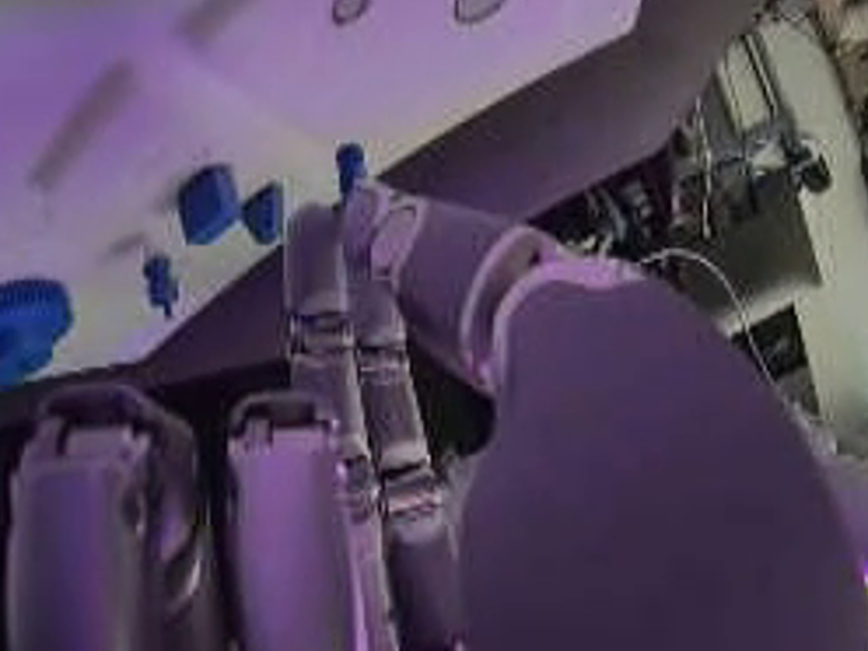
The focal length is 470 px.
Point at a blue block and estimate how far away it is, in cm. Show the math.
Location: (211, 194)
Opposite edges: (200, 172), (216, 237)
Size in pixels = √((216 − 200)² + (237 − 172)²) = 67 px
Physical size ≈ 2.2 cm
Depth = focal length × physical size ÷ size in pixels = 470 × 2.2 ÷ 67 = 15.4 cm
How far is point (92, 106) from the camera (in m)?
0.098
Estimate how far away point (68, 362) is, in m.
0.229
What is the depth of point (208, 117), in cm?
13.4
